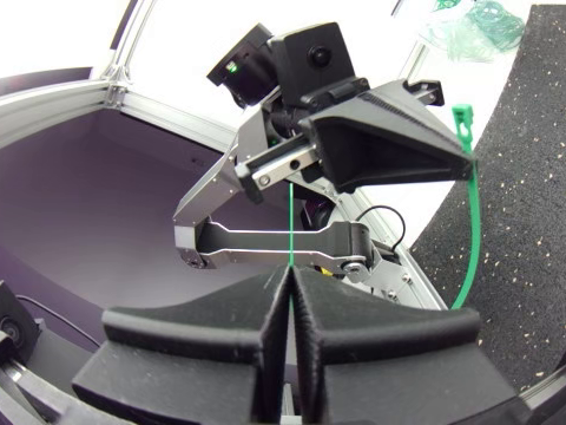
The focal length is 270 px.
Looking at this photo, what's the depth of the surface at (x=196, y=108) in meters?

0.677 m

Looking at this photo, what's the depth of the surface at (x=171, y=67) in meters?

0.614 m

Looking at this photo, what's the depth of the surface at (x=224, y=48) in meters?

0.607 m

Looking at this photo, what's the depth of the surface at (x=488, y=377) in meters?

0.027 m

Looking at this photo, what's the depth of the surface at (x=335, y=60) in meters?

0.153 m

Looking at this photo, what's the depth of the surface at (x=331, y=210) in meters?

0.833 m

